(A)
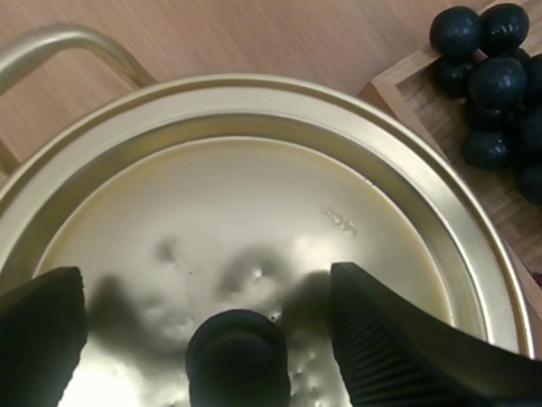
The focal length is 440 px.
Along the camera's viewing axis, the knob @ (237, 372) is 3.9 inches out.
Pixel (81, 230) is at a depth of 5.1 inches.
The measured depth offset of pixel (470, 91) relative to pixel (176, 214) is 2.0 inches.
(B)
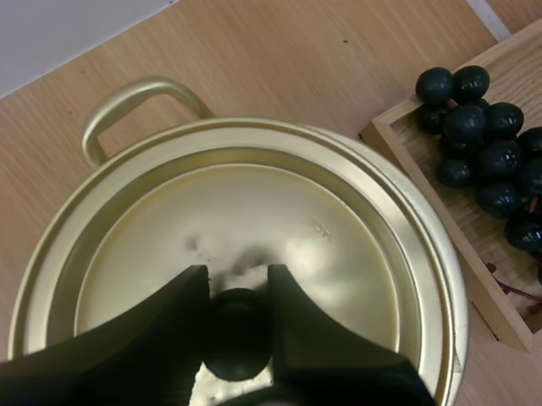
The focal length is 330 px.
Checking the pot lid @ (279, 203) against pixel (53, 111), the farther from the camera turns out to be pixel (53, 111).
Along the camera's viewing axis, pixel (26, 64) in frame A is 4.6 inches out.
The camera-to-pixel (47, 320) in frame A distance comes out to 4.0 inches.
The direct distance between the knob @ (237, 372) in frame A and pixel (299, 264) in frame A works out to 1.6 inches.
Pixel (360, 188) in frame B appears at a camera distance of 5.6 inches.
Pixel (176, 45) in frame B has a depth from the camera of 8.9 inches.
